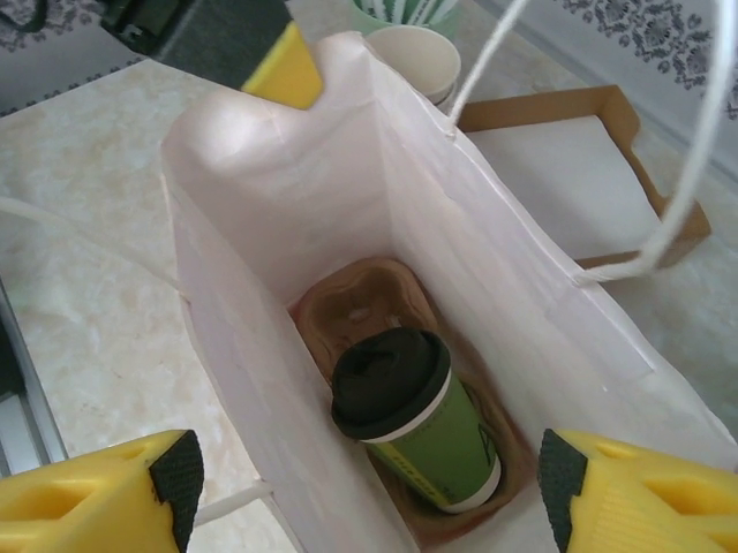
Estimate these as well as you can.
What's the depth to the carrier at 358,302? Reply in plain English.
The carrier at 358,302 sits about 0.395 metres away.
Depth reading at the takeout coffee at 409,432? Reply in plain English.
The takeout coffee at 409,432 sits about 0.269 metres away.
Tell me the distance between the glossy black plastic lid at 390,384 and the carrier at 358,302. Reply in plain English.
Best guess: 0.131 metres.
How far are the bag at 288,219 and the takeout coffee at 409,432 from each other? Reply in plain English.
Close to 0.149 metres.
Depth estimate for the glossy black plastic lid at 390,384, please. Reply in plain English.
That's 0.273 metres.
